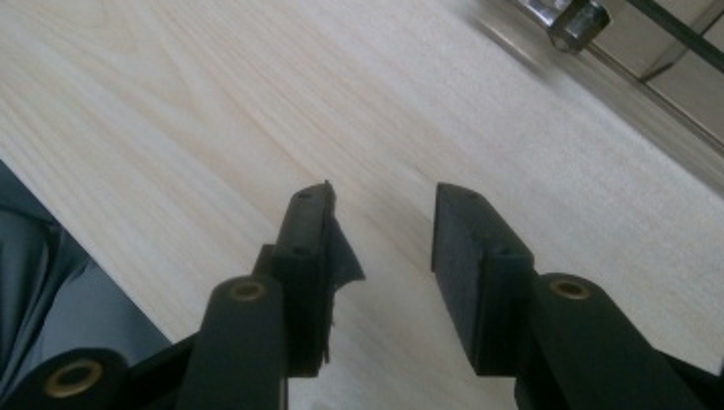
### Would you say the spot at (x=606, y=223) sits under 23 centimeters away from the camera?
Yes.

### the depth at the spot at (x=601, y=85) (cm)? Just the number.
12.7

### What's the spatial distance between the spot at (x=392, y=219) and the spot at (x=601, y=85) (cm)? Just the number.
7.1

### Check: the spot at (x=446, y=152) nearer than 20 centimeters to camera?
Yes.

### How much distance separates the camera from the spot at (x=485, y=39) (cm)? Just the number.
13.2

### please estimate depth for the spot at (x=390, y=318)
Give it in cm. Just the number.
13.7

